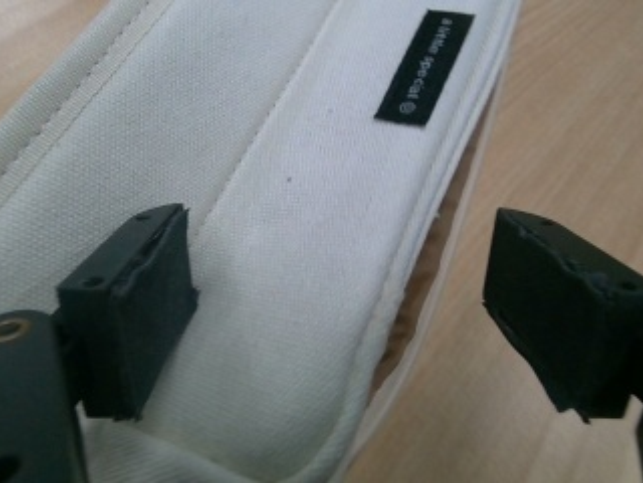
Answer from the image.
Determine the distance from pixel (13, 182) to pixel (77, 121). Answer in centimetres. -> roughly 2.3 centimetres
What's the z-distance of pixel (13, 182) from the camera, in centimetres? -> roughly 10.7 centimetres
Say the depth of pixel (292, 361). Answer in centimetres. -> roughly 9.9 centimetres
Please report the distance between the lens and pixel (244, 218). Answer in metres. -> roughly 0.118 metres
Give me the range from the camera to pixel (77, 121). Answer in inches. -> roughly 4.6 inches
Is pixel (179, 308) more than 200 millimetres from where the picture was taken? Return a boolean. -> false
